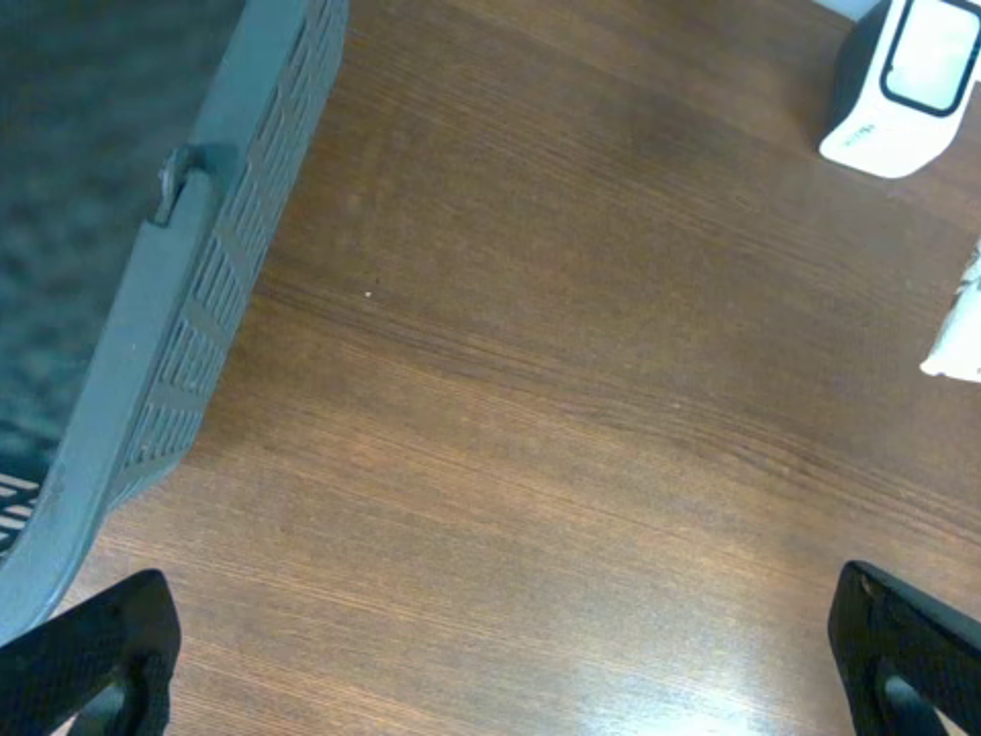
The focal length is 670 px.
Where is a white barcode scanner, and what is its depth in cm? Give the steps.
Pixel: (908, 58)
Edge pixels: (836, 67), (967, 99)
Span in pixels = sqrt((967 - 836)**2 + (99 - 67)**2) = 135 px
True span ~ 10.4 cm
Depth = focal length * true span / span in pixels = 670 * 10.4 / 135 = 51.6 cm
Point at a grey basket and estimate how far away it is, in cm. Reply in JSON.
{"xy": [54, 279], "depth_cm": 43.0}
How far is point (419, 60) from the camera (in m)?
0.51
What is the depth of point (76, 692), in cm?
7.5
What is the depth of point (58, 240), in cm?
43.4
